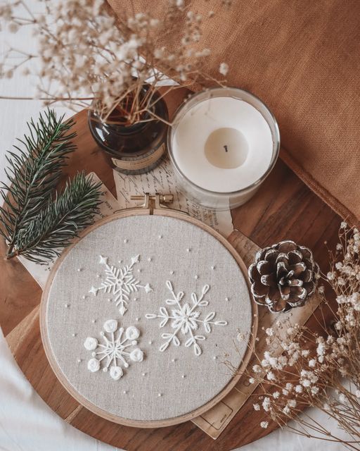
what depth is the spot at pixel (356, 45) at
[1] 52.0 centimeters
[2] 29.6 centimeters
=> [1]
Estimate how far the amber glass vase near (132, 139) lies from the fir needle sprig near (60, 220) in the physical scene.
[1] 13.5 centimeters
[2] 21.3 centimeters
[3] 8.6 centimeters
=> [3]
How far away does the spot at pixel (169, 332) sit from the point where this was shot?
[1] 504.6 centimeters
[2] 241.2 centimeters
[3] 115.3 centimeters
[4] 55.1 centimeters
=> [4]
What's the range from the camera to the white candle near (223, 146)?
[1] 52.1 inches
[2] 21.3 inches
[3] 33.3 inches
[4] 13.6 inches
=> [2]
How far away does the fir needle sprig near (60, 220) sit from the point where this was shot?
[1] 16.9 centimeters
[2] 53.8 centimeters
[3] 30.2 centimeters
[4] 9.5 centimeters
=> [2]
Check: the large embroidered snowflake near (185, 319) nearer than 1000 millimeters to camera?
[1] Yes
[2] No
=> [1]
